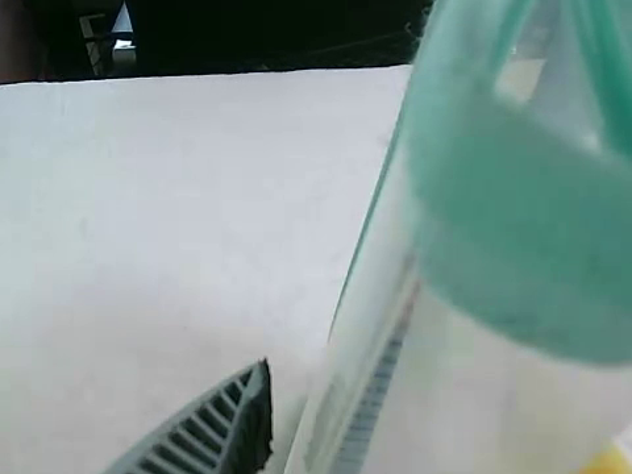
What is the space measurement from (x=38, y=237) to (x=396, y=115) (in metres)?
0.25

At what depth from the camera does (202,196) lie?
14.02 inches

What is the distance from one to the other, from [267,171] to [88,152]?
0.383ft

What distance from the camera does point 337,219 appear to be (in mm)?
346

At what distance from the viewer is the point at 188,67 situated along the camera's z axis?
708mm

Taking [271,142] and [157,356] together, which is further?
[271,142]

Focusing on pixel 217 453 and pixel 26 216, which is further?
pixel 26 216

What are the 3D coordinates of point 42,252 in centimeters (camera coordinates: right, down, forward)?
(-14.7, 0.8, 31.9)

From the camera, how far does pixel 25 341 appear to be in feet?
0.91

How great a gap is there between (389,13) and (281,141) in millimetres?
359

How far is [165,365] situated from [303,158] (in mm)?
172

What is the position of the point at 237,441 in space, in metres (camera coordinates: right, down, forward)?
(-0.014, 0.038, 0.108)

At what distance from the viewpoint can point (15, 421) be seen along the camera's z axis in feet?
0.81

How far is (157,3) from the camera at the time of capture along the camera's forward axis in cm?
64.8

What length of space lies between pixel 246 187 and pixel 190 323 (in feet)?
0.35

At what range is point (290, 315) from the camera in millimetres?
294

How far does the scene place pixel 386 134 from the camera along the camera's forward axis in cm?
40.9

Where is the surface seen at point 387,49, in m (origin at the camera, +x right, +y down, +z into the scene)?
(0.083, -0.218, 0.705)

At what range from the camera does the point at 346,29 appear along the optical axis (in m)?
0.69

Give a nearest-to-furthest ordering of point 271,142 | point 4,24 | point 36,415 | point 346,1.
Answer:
point 36,415
point 271,142
point 346,1
point 4,24

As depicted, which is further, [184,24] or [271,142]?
[184,24]

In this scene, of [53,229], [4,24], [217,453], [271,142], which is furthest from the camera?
[4,24]

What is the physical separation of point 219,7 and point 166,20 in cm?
6.3
